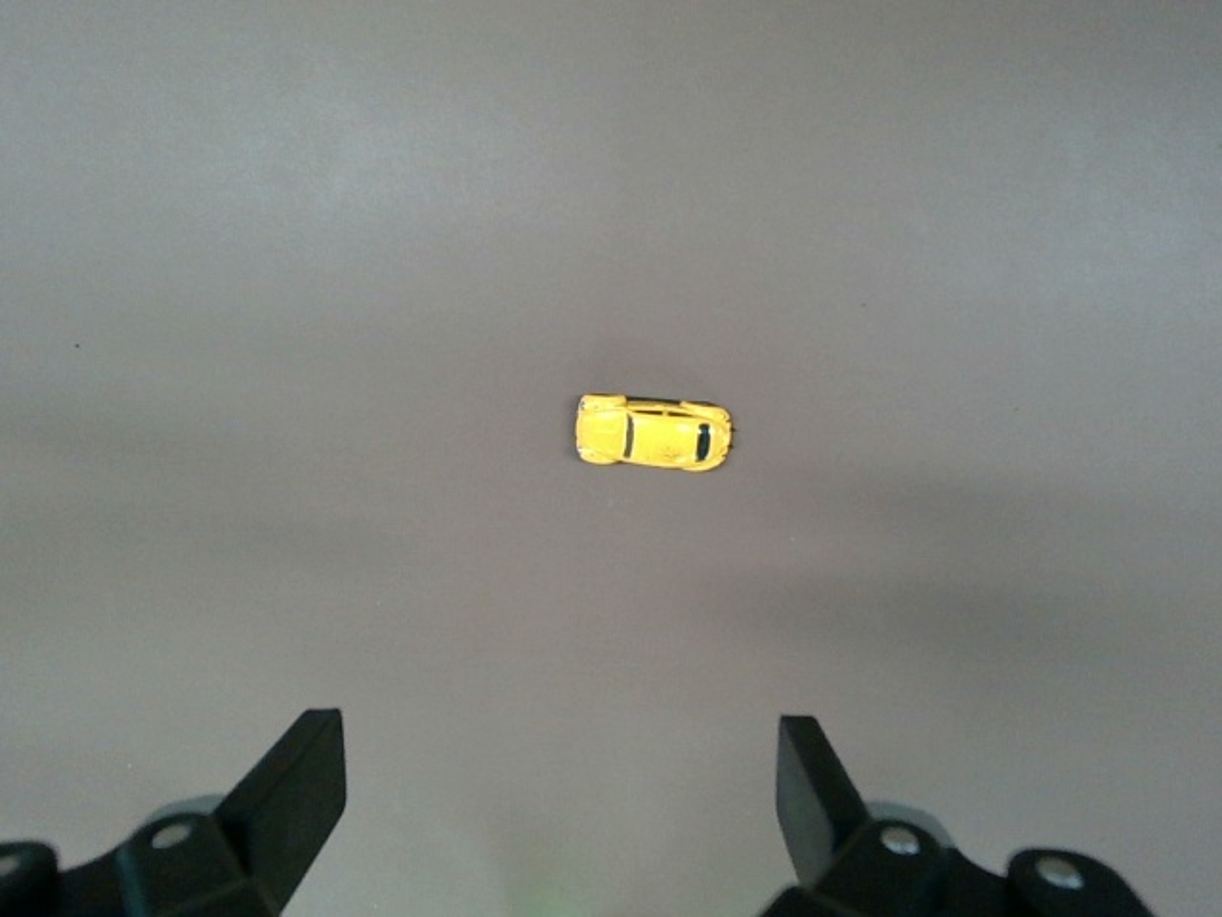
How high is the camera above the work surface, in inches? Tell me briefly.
The camera is 20.3 inches above the work surface.

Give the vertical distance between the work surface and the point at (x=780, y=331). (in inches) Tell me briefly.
Measured up from the work surface, the point at (x=780, y=331) is at 0.0 inches.

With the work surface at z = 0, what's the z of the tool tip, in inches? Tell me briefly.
The tool tip's height over the work surface is 14.6 inches.

